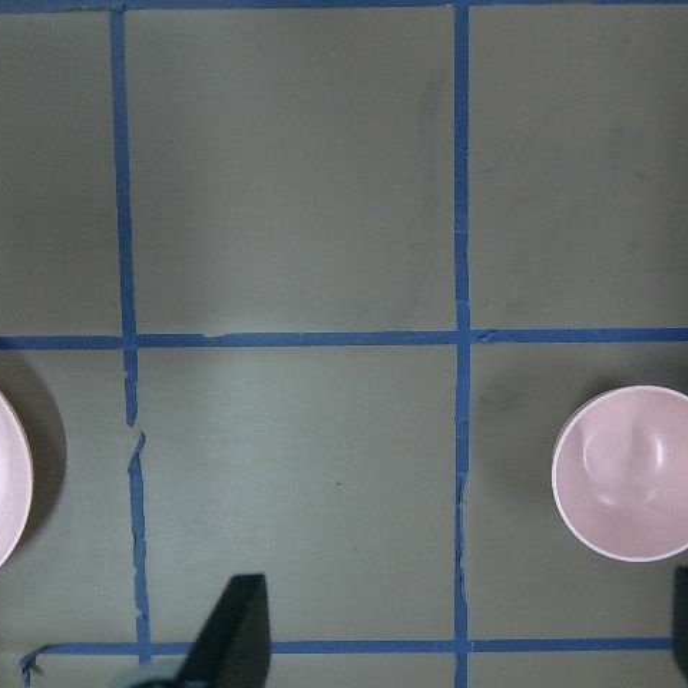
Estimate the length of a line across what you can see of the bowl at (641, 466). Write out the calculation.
Actual size ≈ 12.1 cm
Edge pixels: (642, 386), (642, 561)
Size in the image = 561 - 386 = 175 px
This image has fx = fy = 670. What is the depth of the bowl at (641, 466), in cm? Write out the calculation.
Distance = focal length × actual size / size in the image = 670 × 12.1 / 175 = 46.3 cm
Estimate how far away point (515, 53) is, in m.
0.462
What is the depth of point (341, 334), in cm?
48.2
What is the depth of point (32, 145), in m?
0.468
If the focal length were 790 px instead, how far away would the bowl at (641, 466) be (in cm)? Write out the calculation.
Distance = focal length × actual size / size in the image = 790 × 12.1 / 175 = 54.6 cm
